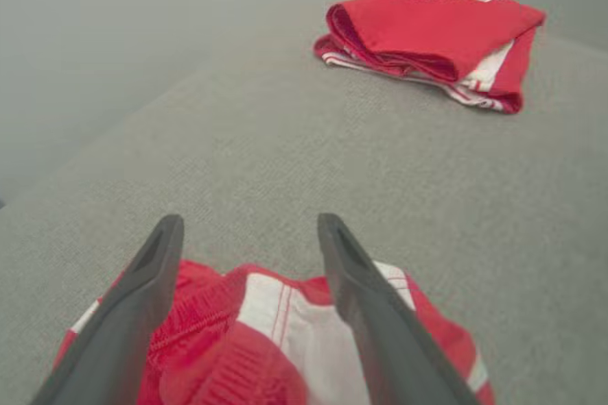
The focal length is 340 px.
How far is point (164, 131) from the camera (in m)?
0.31
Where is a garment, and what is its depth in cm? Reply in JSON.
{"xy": [440, 35], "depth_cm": 30.8}
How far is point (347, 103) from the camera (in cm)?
29.9
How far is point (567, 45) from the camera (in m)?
0.33
